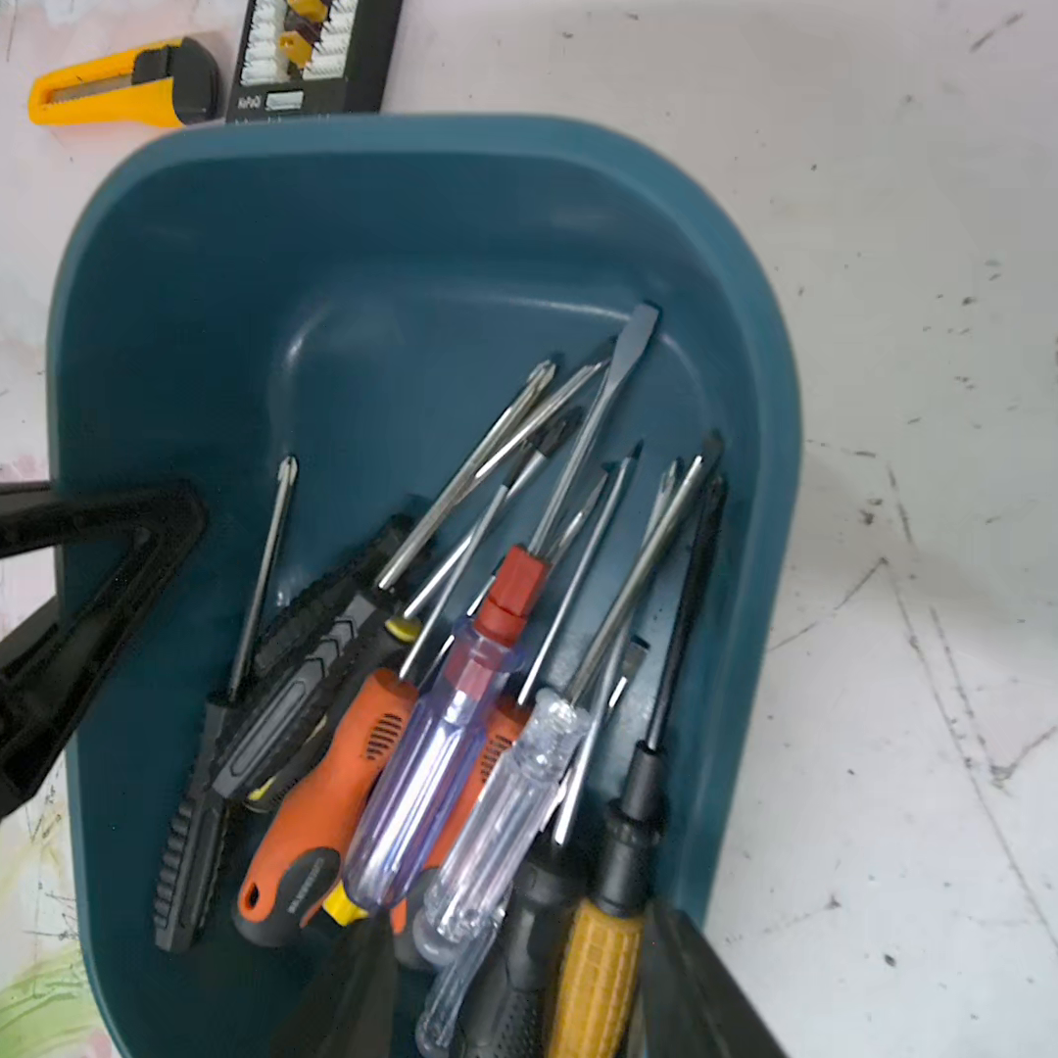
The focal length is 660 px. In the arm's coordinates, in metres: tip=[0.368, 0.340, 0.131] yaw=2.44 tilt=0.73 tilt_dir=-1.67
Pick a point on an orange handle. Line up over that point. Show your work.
Orange handle: pixel (294, 871)
Going straight down, the gripper lands at: (632, 852)
Offset right in the picture ≈ -0.098 m
Offset up in the picture ≈ -0.016 m
Picture right, in the arm's axes = (cos(yaw), sin(yaw)) = (cos(2.44), sin(2.44)) = (-0.764, 0.645)
Picture up, in the arm's axes = (-sin(yaw), cos(yaw)) = (-0.645, -0.764)
Move = offset right × picture right + offset up × picture up = -0.098 × (-0.764, 0.645) + (-0.016) × (-0.645, -0.764) = (0.085, -0.051) m
Target = tip + move = (0.368, 0.340) + (0.085, -0.051) = (0.453, 0.289) m
Distance to move = √(0.085² + (-0.051)²) = 0.099 m
Lined up already (within 0.02 m)? 0.099 ≥ 0.02, so no
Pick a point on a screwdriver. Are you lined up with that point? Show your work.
Screwdriver: pixel (607, 924)
Going straight down, the gripper lands at: (632, 852)
Offset right in the picture ≈ -0.006 m
Offset up in the picture ≈ -0.016 m
Picture right, in the arm's axes = (cos(yaw), sin(yaw)) = (cos(2.44), sin(2.44)) = (-0.764, 0.645)
Picture up, in the arm's axes = (-sin(yaw), cos(yaw)) = (-0.645, -0.764)
Move = offset right × picture right + offset up × picture up = -0.006 × (-0.764, 0.645) + (-0.016) × (-0.645, -0.764) = (0.015, 0.008) m
Target = tip + move = (0.368, 0.340) + (0.015, 0.008) = (0.383, 0.348) m
Distance to move = √(0.015² + 0.008²) = 0.017 m
Lined up (within 0.02 m)? 0.017 < 0.02, so yes
